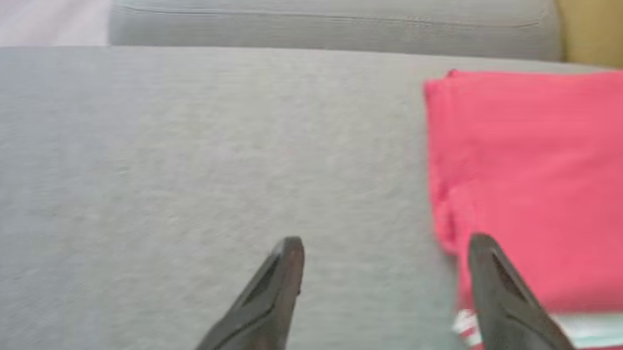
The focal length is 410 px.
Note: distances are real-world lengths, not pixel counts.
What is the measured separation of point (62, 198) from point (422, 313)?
0.626 feet

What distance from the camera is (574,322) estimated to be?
13.1cm

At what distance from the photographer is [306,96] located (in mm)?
290

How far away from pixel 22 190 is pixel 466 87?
24.0 centimetres

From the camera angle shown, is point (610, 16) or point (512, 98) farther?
point (610, 16)

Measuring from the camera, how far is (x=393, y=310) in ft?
0.56

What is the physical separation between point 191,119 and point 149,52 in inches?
4.27

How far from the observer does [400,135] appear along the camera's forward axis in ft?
0.83

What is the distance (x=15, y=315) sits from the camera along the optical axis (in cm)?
18.7

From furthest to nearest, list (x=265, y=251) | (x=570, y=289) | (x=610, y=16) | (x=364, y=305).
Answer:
1. (x=610, y=16)
2. (x=265, y=251)
3. (x=364, y=305)
4. (x=570, y=289)

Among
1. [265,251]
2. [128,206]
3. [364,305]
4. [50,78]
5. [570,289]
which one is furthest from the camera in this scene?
[50,78]

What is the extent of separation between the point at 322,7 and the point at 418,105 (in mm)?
238

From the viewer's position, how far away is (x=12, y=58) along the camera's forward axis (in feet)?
1.16

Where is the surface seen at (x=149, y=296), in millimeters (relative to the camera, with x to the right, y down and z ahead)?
(-70, 53, 187)

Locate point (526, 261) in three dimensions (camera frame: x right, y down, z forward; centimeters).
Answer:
(7.8, 3.1, 13.8)

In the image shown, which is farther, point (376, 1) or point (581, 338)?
point (376, 1)

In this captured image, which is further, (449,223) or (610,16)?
(610,16)

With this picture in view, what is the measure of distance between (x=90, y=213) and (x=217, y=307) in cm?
8.9

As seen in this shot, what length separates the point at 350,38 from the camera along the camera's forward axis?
1.525 ft

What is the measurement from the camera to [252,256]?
196 mm

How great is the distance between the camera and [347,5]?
0.46 metres

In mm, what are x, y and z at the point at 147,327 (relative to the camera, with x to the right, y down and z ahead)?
(-67, 64, 177)

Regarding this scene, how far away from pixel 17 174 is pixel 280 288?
0.22 meters
